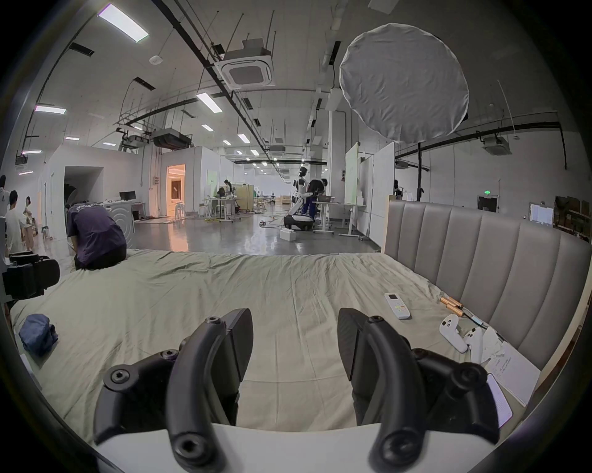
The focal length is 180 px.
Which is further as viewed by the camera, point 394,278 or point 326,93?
point 326,93

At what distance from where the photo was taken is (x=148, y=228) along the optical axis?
168.97 inches

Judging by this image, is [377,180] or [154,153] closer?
[377,180]

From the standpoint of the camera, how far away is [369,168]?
3.33 metres

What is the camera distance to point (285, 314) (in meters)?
0.48

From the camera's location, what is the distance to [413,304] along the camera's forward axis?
494 millimetres

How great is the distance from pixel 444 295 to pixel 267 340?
0.67m

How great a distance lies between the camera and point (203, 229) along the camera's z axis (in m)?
4.28

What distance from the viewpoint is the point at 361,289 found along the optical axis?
0.62m

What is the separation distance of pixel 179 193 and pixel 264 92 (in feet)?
17.33

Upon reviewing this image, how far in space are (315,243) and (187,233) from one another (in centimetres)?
319.0

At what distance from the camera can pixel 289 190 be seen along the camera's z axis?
7.00 metres

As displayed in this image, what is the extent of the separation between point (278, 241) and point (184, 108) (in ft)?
21.64

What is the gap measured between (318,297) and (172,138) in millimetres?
7506

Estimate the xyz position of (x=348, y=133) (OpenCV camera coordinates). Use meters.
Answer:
(1.831, -3.643, 5.307)

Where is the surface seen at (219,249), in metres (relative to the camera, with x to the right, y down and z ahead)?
(-1.335, 0.227, 2.838)

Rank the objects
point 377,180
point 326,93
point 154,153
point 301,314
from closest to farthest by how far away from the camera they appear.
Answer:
point 301,314 → point 377,180 → point 326,93 → point 154,153

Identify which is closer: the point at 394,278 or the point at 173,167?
the point at 394,278

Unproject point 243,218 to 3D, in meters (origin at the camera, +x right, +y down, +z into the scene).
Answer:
(-1.853, -0.655, 5.943)

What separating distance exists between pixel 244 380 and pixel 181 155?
8149 mm

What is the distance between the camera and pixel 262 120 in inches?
248.39

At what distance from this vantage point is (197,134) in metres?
5.84

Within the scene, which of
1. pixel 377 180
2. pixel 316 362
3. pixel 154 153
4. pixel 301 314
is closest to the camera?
pixel 316 362
